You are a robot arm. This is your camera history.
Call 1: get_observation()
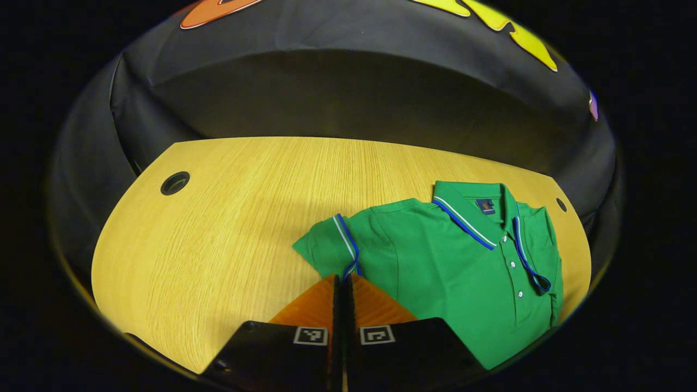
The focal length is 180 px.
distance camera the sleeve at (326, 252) Somewhere near 6.0 inches.
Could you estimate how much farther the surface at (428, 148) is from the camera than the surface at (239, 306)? The surface at (428, 148) sits 6.0 inches further back.
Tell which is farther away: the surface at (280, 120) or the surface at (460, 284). The surface at (280, 120) is more distant.
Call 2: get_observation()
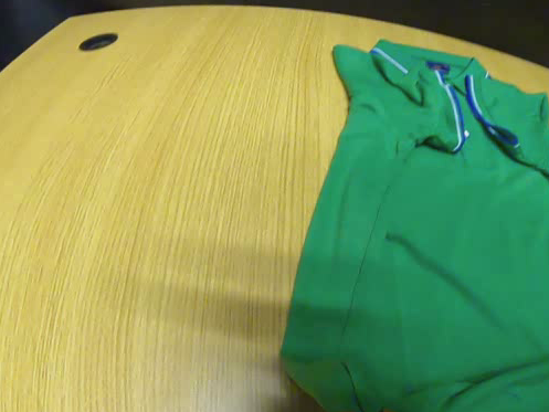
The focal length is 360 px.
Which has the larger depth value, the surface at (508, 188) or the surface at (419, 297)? The surface at (508, 188) is further.
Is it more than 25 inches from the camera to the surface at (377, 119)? no
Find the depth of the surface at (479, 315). Roughly 7.7 inches from the viewpoint.
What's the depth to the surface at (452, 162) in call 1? Somewhere near 9.9 inches.
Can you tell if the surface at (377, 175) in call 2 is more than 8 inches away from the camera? yes
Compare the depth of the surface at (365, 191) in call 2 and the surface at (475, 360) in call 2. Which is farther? The surface at (365, 191) in call 2, by depth.
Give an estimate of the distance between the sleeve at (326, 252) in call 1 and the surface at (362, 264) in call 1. About 1.4 inches, straight-line.
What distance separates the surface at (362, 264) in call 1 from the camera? 5.8 inches, roughly.
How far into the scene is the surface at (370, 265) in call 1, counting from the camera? 5.8 inches or so.
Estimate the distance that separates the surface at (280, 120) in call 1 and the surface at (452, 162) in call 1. I get 11.4 inches.
